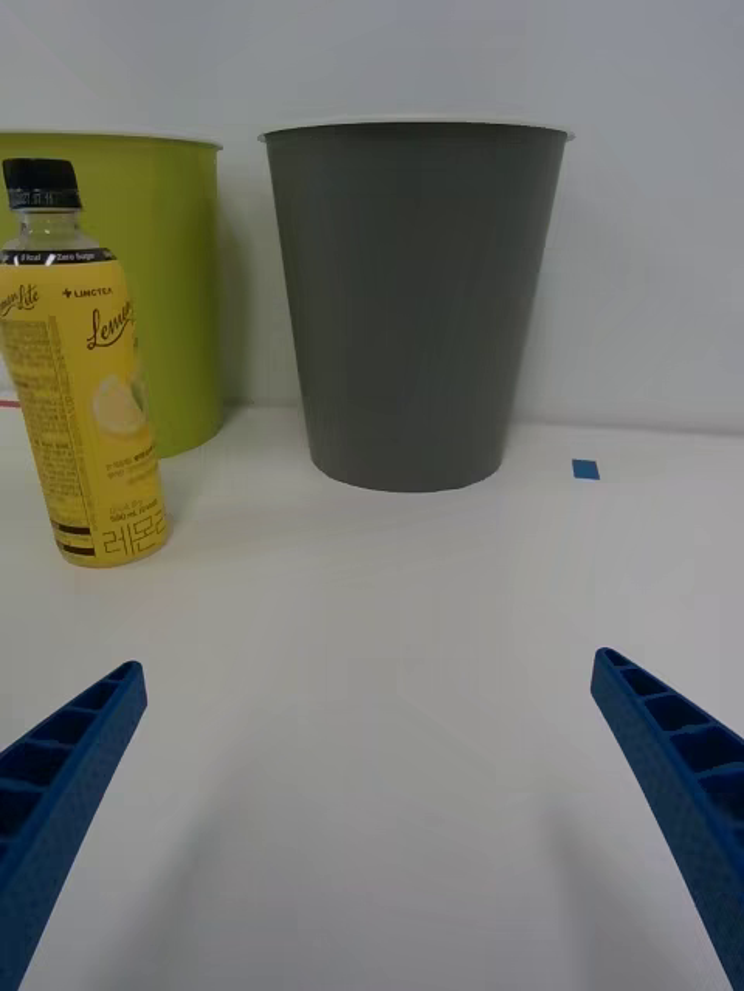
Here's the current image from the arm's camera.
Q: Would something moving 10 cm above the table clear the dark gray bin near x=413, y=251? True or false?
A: false
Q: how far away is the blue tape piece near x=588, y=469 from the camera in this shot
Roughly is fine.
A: 48 cm
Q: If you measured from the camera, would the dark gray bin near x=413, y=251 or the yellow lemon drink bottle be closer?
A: the yellow lemon drink bottle
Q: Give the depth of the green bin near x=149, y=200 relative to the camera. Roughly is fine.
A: 41 cm
